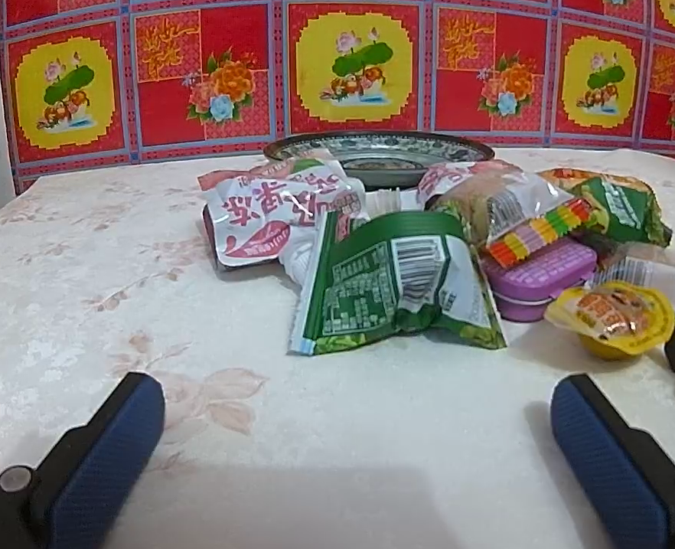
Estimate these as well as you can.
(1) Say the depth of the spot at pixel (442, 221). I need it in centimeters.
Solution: I'd estimate 14.4 centimeters.
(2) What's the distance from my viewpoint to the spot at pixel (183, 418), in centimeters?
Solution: The camera is 11.9 centimeters from the spot at pixel (183, 418).
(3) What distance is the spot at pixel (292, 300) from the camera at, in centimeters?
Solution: About 17.8 centimeters.
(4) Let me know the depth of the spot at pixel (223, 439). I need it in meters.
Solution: Looks like 0.112 meters.
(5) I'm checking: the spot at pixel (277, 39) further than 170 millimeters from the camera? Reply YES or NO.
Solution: YES
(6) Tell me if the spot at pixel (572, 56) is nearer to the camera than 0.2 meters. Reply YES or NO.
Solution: NO
